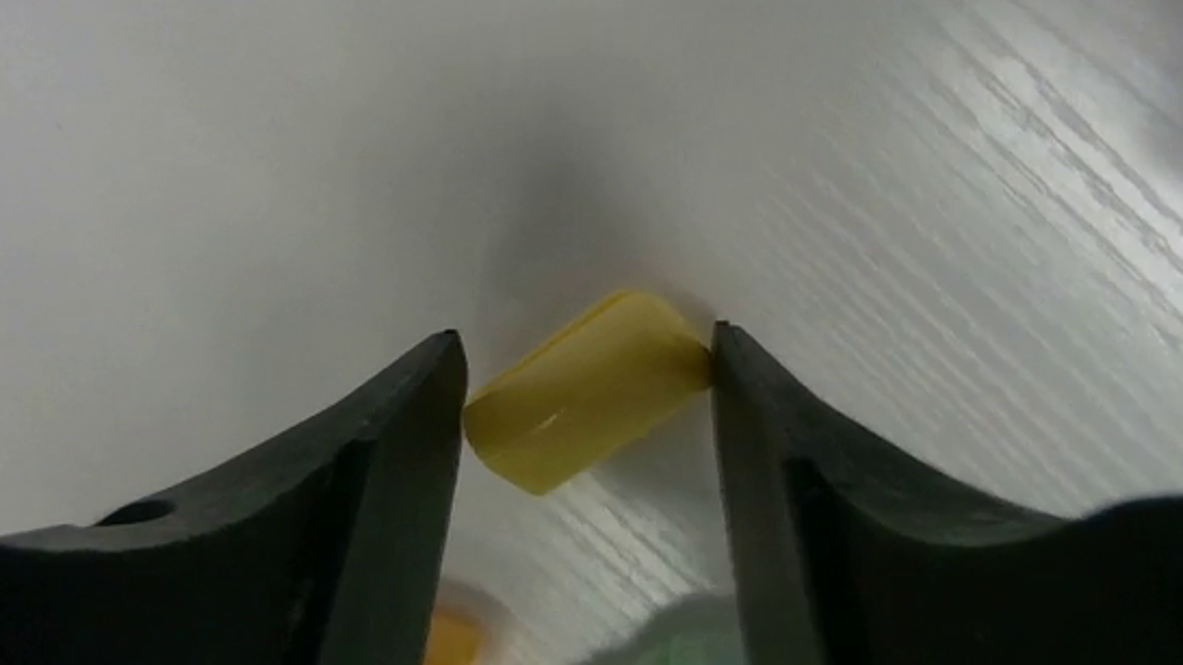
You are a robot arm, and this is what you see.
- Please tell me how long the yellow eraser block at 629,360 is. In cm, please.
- 4.1 centimetres end to end.
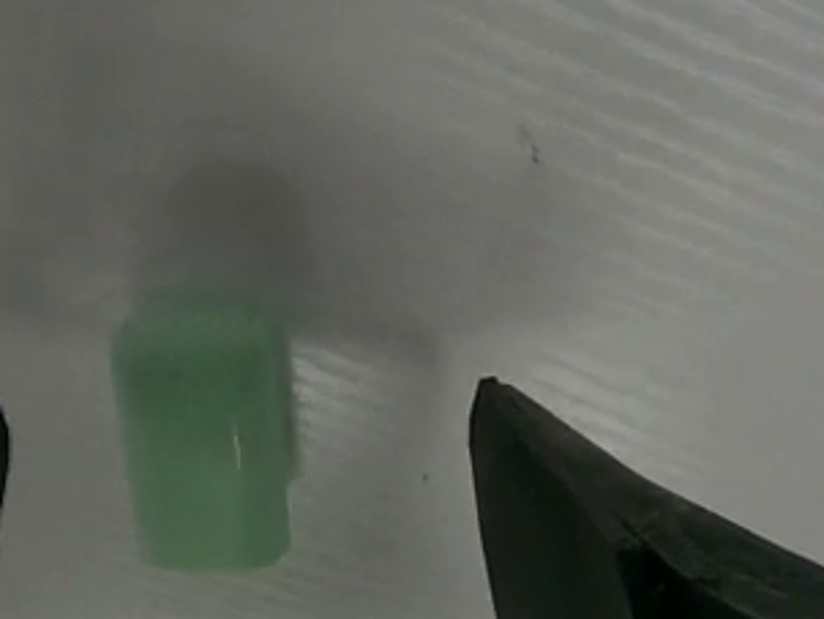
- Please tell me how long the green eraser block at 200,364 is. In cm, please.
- 4.4 centimetres end to end.
